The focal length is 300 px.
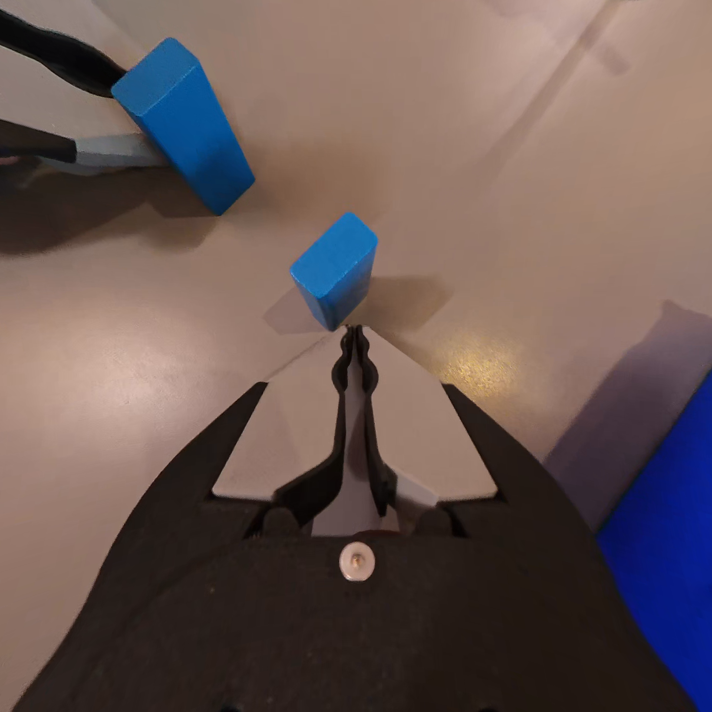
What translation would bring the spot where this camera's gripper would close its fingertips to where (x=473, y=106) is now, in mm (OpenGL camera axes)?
(67, 127, -16)

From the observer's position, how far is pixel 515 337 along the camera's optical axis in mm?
157

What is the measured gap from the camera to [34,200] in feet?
0.522

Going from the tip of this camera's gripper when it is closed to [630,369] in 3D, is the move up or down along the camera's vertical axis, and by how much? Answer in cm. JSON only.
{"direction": "down", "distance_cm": 2.2}

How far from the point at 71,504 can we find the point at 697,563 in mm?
264

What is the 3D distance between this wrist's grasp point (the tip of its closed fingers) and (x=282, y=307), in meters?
0.040

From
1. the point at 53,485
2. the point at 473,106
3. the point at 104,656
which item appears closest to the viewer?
the point at 104,656

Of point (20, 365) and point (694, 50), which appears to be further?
point (694, 50)

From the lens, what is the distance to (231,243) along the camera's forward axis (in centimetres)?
15.9

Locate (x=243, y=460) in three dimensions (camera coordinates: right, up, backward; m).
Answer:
(-0.027, -0.025, -0.071)

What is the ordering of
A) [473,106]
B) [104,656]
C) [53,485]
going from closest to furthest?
[104,656]
[53,485]
[473,106]

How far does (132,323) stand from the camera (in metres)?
0.154

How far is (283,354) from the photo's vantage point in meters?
0.155

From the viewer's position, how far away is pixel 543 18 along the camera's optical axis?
0.174 m

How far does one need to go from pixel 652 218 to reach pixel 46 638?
1.223 feet

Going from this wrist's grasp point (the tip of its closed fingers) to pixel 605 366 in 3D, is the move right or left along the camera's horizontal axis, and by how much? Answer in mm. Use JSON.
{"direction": "right", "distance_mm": 131}

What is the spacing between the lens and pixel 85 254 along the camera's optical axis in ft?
0.516

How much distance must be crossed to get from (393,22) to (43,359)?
10.47 inches

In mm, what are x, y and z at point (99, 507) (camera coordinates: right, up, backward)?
(-126, -74, -146)

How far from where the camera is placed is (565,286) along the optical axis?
160mm

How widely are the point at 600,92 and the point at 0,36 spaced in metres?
0.277

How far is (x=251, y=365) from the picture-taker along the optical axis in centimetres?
15.4

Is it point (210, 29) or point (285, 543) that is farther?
point (210, 29)

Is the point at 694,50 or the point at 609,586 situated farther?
the point at 694,50

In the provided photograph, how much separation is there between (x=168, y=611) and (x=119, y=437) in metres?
0.139

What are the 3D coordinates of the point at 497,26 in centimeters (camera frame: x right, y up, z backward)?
(8.2, 19.1, -17.3)

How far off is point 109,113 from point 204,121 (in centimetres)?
3.9
